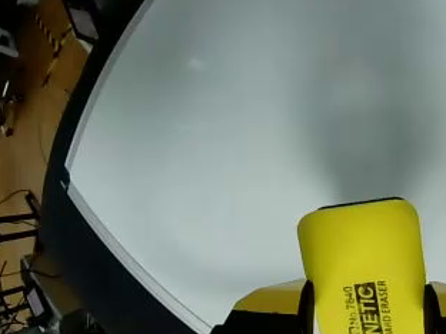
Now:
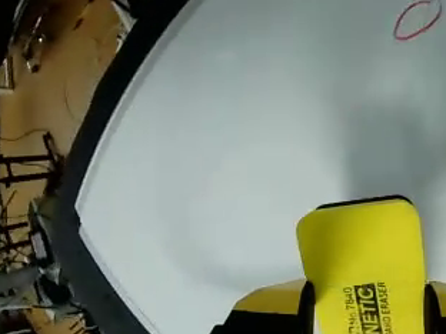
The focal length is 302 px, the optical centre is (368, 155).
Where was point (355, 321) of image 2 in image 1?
moved
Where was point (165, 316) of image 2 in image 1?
[154, 244]
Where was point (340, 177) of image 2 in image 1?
[316, 29]
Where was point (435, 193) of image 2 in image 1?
[396, 26]
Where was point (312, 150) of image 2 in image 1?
[291, 16]
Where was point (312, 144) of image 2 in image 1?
[290, 13]
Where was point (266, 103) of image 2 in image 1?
out of view
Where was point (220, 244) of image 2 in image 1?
[213, 122]
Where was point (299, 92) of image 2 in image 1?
out of view
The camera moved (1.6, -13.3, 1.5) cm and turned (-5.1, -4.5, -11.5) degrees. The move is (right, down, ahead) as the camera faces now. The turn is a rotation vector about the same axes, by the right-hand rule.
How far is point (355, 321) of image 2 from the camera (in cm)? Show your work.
In image 1: it moved, so can't triangulate
Depth ≈ 9.9 cm
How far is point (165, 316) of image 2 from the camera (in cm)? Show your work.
In image 1: (154, 244)
Lens distortion: too large to triangulate
Depth ≈ 20.9 cm
